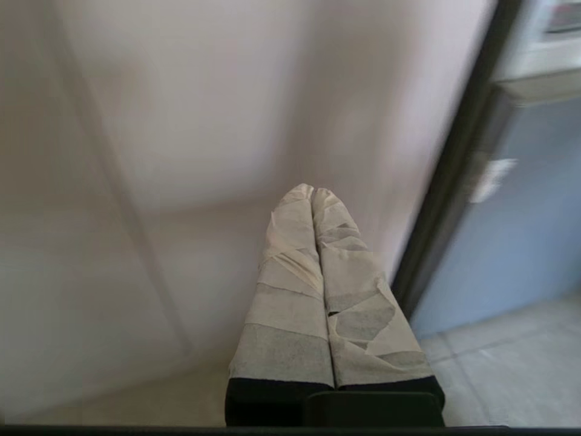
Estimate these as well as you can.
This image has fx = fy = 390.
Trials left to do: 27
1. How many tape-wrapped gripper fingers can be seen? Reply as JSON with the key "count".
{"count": 2}
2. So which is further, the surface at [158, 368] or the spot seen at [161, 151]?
the surface at [158, 368]
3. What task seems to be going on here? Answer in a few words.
Unclear; nothing is being handled.
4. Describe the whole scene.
A gripper wrapped in pale tape points forward with its jaws together, in front of a blurry, pale, upright surface. To the right are a dark vertical edge and a blue-grey panel, with a light tiled floor below. Nothing is being held.
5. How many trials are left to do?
There are 27 trials left to do.
